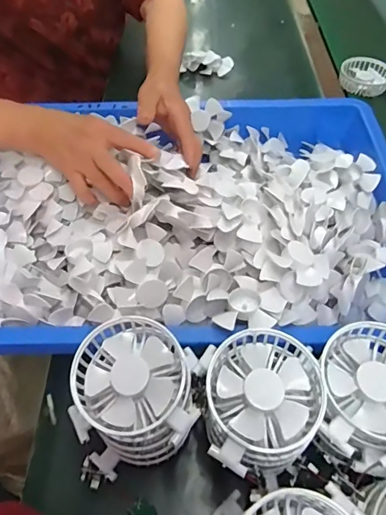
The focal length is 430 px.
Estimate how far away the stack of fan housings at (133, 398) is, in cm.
38.6
